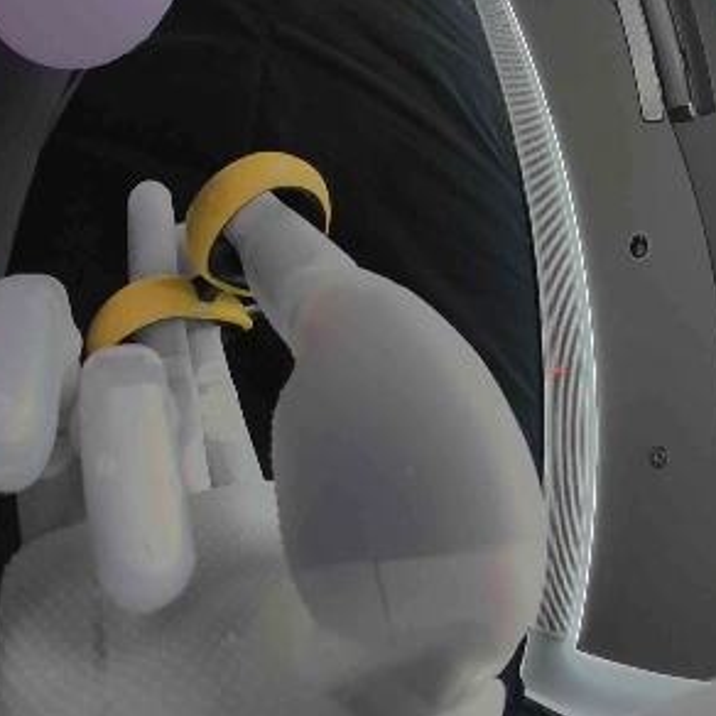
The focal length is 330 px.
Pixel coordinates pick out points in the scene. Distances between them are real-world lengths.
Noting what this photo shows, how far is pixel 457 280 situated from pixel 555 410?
0.662m

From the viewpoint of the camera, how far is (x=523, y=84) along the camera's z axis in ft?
4.754

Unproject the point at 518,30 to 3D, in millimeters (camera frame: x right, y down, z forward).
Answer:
(1009, -1405, 1442)

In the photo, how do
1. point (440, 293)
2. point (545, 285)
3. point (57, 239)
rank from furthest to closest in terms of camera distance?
point (545, 285) → point (440, 293) → point (57, 239)

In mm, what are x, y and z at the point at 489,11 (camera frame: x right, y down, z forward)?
(933, -1647, 1572)

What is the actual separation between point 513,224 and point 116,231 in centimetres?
151.7

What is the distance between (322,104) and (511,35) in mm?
1473

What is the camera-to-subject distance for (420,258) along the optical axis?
3.335ft

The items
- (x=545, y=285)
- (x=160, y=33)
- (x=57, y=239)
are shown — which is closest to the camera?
(x=57, y=239)

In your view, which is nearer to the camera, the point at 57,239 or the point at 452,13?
the point at 57,239

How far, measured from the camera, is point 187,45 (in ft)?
2.035

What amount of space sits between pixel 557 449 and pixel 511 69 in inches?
60.43

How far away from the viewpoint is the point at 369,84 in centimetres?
98.0

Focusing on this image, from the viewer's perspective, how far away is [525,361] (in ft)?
4.395

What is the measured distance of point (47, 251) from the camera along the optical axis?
1.399 ft

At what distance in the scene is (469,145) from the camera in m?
1.288

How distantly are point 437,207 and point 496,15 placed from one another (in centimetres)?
142.1

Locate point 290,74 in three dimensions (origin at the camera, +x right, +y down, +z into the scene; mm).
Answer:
(-160, -649, 797)

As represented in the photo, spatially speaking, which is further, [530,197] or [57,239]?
[530,197]

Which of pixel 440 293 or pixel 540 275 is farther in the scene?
pixel 540 275

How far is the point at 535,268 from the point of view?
1.441 m

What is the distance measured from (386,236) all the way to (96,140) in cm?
77.5

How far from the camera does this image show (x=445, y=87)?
1261mm
